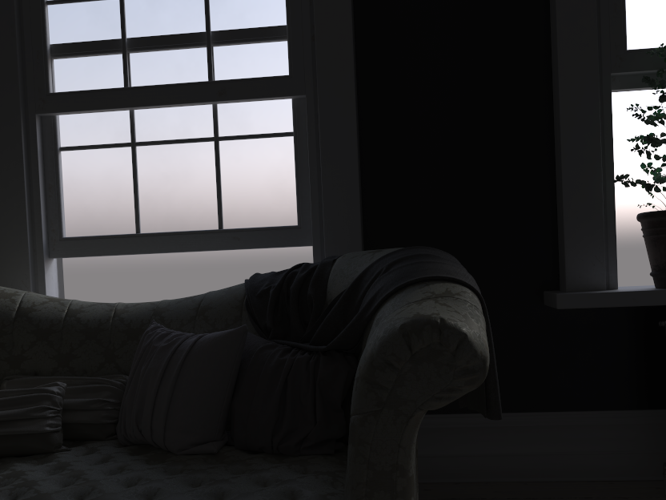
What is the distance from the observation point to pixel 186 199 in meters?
3.58

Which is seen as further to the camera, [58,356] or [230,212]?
[230,212]

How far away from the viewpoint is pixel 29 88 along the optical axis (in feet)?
11.8

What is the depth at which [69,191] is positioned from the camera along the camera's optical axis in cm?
364

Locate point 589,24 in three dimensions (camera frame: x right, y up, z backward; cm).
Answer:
(116, 102, -328)

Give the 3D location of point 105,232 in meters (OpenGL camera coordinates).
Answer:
(-1.16, 0.09, -3.62)

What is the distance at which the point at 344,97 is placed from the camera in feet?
11.1

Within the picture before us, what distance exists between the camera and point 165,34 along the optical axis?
3.54 meters

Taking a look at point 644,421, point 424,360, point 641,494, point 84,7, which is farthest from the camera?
point 84,7

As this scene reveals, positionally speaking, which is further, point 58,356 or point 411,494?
point 58,356

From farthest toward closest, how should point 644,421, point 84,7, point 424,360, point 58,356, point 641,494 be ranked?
point 84,7
point 644,421
point 641,494
point 58,356
point 424,360

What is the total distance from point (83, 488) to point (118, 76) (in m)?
2.17

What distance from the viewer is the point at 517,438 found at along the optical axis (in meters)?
3.39

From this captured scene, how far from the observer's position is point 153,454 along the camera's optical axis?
7.98ft

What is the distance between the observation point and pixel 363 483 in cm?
182

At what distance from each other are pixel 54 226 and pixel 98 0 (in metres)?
1.14

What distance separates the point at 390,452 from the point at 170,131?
2308 millimetres

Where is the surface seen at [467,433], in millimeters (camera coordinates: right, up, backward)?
(653, -891, -3418)

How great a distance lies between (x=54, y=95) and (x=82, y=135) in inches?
9.0

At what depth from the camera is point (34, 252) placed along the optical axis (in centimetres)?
359

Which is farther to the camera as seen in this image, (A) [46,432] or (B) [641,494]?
(B) [641,494]

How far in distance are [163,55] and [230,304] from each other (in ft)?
4.59

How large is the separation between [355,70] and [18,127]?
1687 mm
